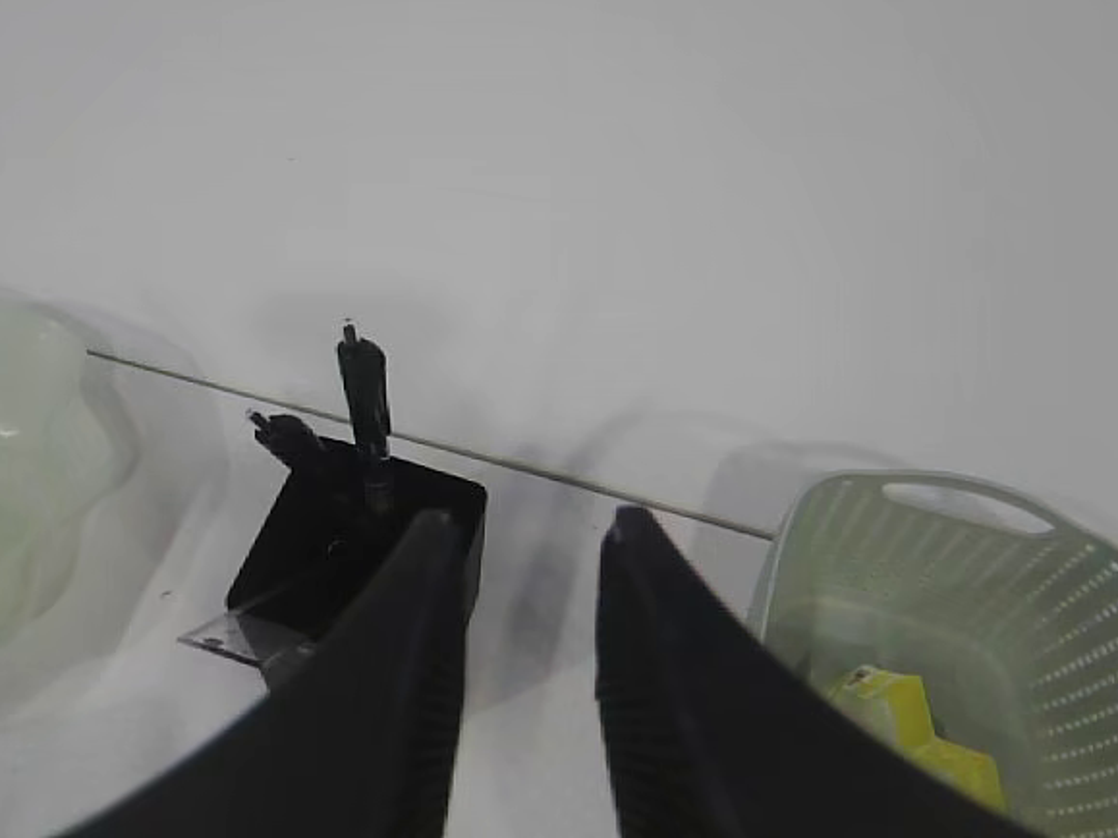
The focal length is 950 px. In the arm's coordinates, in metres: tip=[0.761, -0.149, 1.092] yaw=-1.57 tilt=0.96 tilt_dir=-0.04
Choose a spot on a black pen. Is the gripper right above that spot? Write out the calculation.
Black pen: at (363, 363)
Where the gripper would land: (473, 786)
Error right in the image ≈ -0.044 m
Error up in the image ≈ 0.120 m
Image right, in the arm's axes = (cos(yaw), sin(yaw)) = (cos(-1.57), sin(-1.57)) = (0.001, -1.000)
Image up, in the arm's axes = (-sin(yaw), cos(yaw)) = (1.000, 0.001)
Move = error right × image right + error up × image up = -0.044 × (0.001, -1.000) + 0.120 × (1.000, 0.001) = (0.120, 0.044) m
Goal = tip + move = (0.761, -0.149) + (0.120, 0.044) = (0.881, -0.105) m
Distance to move = √(0.120² + 0.044²) = 0.128 m
Lined up (within 0.02 m)? 0.128 ≥ 0.02, so no
